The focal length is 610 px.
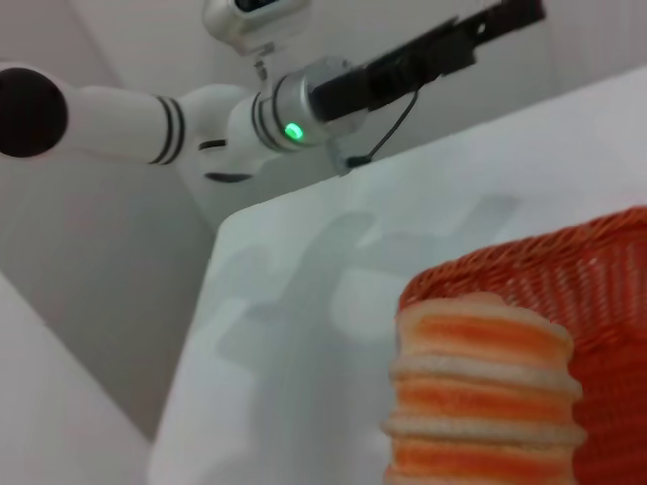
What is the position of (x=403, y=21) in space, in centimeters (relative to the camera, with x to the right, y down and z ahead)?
(10.0, -30.3, 83.9)

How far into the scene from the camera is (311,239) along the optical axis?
0.744 meters

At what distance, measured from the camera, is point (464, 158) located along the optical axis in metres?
0.749

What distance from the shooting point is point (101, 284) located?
2.752 feet

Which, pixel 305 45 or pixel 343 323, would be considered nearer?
pixel 343 323

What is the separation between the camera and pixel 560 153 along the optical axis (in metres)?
0.673

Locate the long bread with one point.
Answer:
(486,399)

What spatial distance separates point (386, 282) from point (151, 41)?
21.15 inches

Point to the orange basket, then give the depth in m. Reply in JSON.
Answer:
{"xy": [597, 292], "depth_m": 0.422}

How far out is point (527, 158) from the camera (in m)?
0.694

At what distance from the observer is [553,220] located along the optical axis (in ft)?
1.939

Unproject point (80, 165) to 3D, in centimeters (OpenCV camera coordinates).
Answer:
(-34.5, -10.9, 85.1)

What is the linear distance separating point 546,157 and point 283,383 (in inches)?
14.85

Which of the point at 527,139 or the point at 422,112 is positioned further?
the point at 422,112

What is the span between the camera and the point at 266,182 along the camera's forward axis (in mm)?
1047

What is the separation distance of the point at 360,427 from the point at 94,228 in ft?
1.721

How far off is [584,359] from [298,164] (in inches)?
26.19

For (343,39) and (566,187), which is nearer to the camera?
(566,187)

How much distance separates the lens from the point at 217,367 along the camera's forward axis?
625 mm
